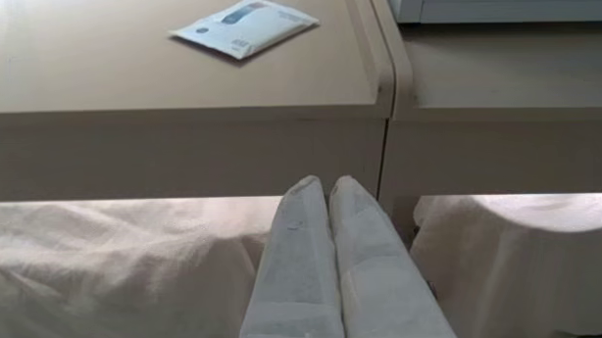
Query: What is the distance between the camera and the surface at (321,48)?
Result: ~64 centimeters
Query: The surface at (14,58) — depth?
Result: ~62 centimeters
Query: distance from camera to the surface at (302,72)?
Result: ~61 centimeters
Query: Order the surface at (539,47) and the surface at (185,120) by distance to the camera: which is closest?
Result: the surface at (185,120)
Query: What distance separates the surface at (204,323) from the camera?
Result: ~84 centimeters
